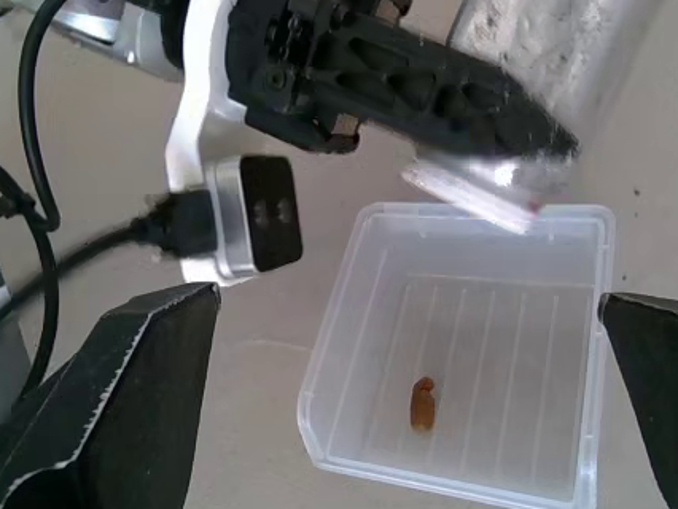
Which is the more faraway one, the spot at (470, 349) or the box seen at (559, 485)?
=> The spot at (470, 349).
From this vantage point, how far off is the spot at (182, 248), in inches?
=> 7.5 inches.
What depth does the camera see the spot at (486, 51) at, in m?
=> 0.159 meters.
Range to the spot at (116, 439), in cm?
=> 6.5 centimeters.
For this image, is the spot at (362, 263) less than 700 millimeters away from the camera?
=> Yes.
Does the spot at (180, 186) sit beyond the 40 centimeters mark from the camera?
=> No.
